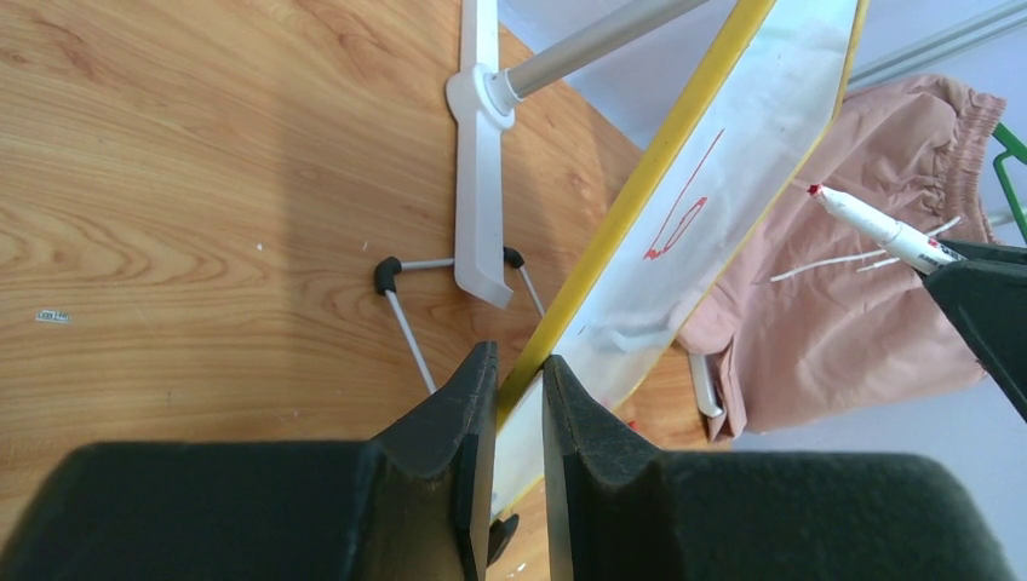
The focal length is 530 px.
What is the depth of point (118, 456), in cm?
3.4
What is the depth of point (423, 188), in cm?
35.0
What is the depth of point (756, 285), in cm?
69.2
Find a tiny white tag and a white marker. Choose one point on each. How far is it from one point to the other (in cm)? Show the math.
Tiny white tag: at (47, 315), depth ≈ 16.7 cm
White marker: at (896, 236), depth ≈ 16.7 cm
Difference across the image ≈ 27.5 cm
Depth difference = 16.7 - 16.7 = 0.0 cm
Total distance = √(difference across the image² + depth difference²) = √(27.5² + 0.0²) = 27.5 cm
